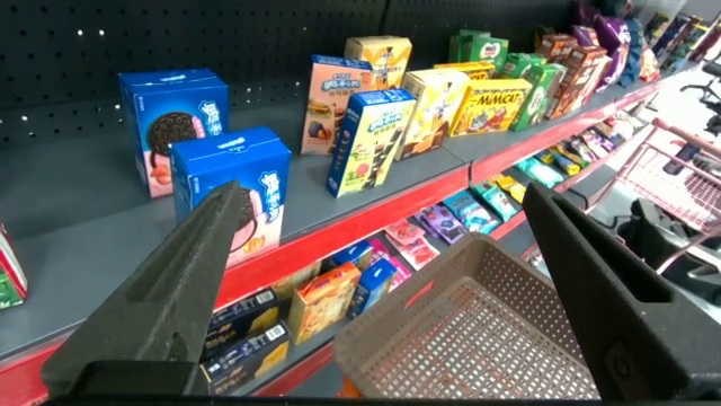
point x=131, y=35 vs point x=178, y=128 closest: Point x=178, y=128.
point x=628, y=137 z distance from camera: 2154 millimeters.
measured distance point x=628, y=137 to point x=576, y=158: 655 millimeters.
point x=549, y=297 camera range: 589 millimeters.
point x=178, y=128 → point x=131, y=35 length: 182 millimeters.
point x=347, y=300 depth: 856 millimeters.
